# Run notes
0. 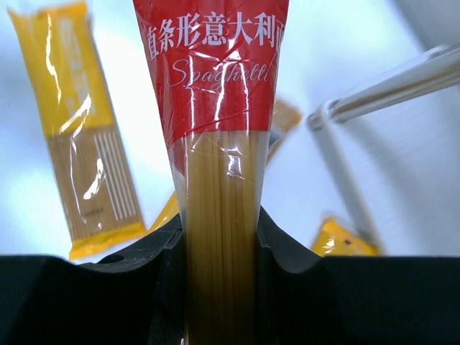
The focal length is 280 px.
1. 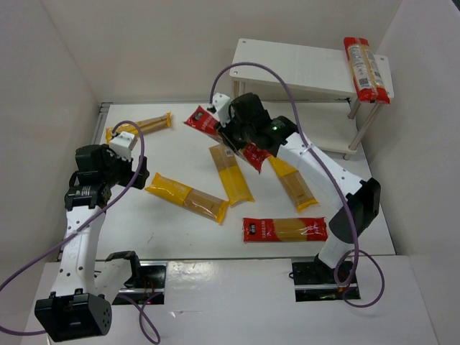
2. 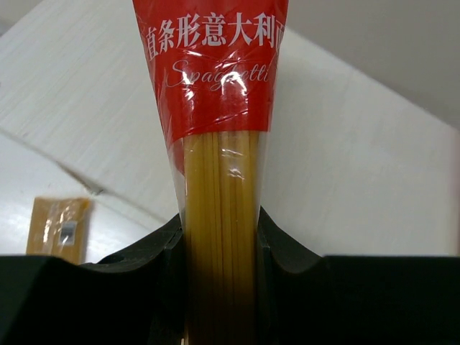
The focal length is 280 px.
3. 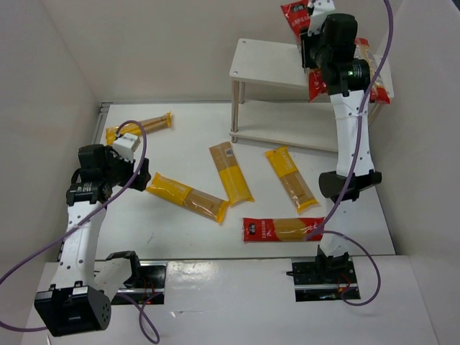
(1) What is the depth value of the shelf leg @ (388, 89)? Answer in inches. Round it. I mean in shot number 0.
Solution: 10in
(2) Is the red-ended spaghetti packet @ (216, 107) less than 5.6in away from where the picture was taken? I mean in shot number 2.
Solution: yes
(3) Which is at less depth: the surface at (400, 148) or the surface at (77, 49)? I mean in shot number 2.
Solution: the surface at (77, 49)
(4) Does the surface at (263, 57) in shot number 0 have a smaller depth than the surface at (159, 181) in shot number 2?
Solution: yes
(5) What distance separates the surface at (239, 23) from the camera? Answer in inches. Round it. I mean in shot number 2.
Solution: 4in
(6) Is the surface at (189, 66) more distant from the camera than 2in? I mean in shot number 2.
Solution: yes
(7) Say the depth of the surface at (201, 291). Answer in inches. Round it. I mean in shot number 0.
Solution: 4in
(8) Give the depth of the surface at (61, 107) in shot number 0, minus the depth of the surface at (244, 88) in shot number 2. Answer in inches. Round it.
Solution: 9in
